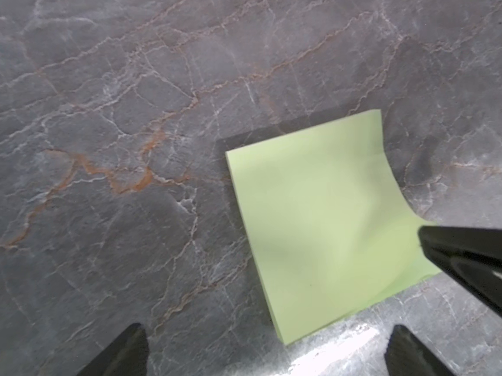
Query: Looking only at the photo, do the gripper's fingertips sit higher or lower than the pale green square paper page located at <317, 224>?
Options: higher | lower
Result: lower
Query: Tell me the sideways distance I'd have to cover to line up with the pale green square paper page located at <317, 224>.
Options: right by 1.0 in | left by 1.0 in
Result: right by 1.0 in
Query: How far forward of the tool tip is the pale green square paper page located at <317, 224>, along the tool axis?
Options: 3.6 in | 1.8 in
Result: 1.8 in
